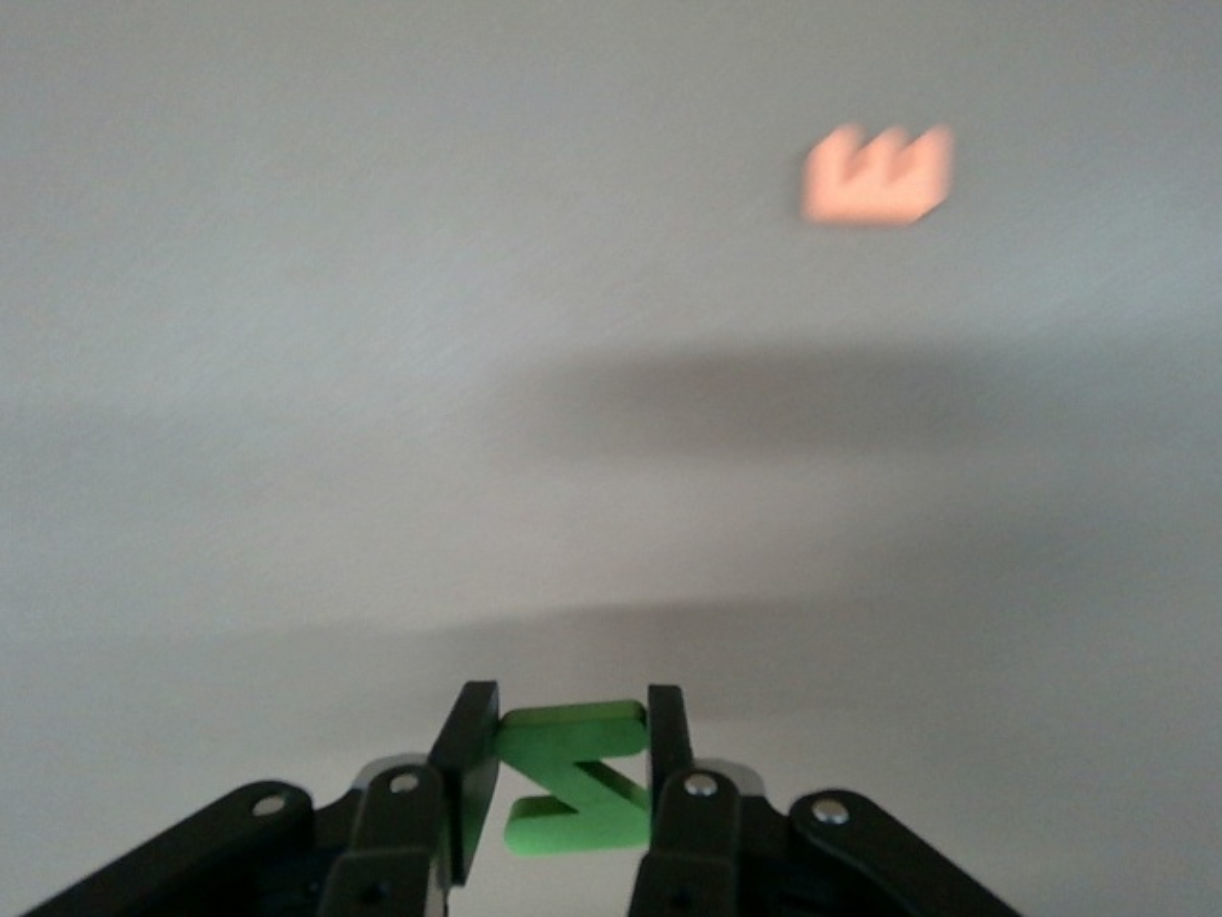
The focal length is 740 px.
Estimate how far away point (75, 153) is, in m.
0.201
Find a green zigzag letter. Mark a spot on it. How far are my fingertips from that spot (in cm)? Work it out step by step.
Where the fingertips would meet: pixel (570, 746), depth ≈ 16.4 cm
Green zigzag letter: pixel (596, 810), depth ≈ 15.5 cm
Ahead = object depth − fingertip depth = 15.5 − 16.4 = -0.9 cm
Right of the fingertips ≈ 0.6 cm
Down from the fingertips ≈ 1.0 cm
Straight-line distance = √(ahead² + right² + down²) = √((-0.9)² + 0.6² + 1.0²) = 1.5 cm
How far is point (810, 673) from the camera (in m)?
0.214
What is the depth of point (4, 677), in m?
0.223
